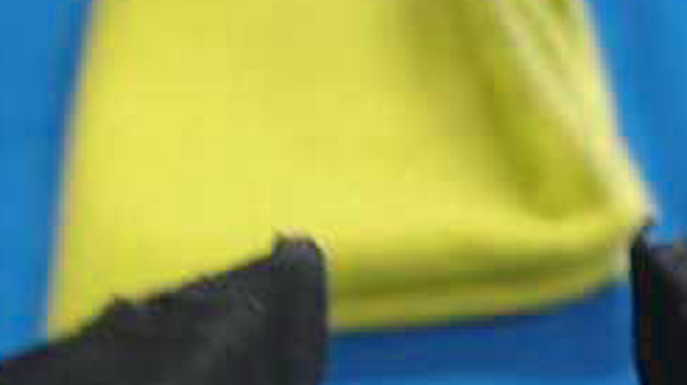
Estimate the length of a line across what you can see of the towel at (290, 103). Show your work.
Physical size ≈ 13.3 cm
Edge pixels: (68, 131), (597, 65)
Apparent size = √((597 - 68)² + (131 - 65)²) = 533 px
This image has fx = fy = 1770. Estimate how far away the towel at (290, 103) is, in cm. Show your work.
Depth = focal length × physical size / apparent size = 1770 × 13.3 / 533 = 44.2 cm
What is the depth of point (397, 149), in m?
0.427
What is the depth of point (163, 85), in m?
0.447
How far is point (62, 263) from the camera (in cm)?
41.9
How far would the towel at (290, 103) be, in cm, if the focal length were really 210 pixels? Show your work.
Depth = focal length × physical size / apparent size = 210 × 13.3 / 533 = 5.2 cm
